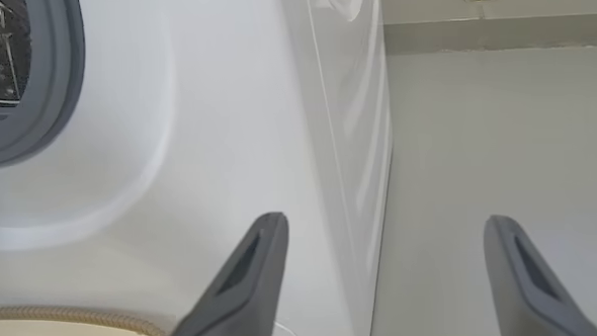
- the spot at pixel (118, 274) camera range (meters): 0.46
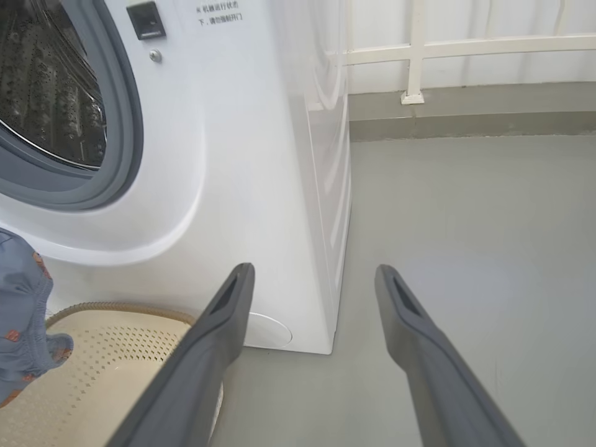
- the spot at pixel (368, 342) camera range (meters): 0.48
